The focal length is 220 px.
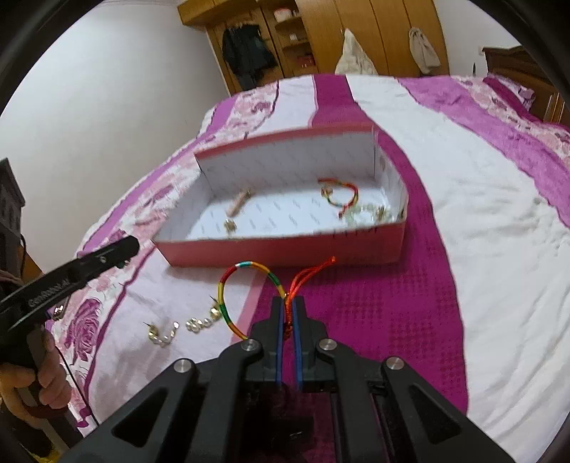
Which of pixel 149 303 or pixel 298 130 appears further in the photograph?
pixel 298 130

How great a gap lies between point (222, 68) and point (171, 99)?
124.9 cm

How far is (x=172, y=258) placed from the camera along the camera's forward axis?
0.238 m

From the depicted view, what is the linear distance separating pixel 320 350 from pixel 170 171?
69.1 cm

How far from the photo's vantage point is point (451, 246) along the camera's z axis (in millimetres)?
169

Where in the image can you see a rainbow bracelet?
(249, 281)

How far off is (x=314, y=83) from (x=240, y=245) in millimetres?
1140

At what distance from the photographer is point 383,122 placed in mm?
466

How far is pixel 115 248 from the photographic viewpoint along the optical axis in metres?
0.130

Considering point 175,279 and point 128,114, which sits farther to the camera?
point 128,114

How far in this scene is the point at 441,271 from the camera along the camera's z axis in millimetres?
158

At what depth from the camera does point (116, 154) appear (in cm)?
123.5

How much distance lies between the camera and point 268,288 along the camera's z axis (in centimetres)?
19.9

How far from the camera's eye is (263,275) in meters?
0.212

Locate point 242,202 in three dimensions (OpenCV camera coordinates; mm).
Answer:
(-64, -66, 317)

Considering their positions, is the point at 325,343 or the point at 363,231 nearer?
the point at 325,343

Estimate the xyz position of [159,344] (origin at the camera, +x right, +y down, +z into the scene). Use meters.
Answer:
(-0.127, 0.098, 0.179)

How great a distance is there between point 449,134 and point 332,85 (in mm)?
777
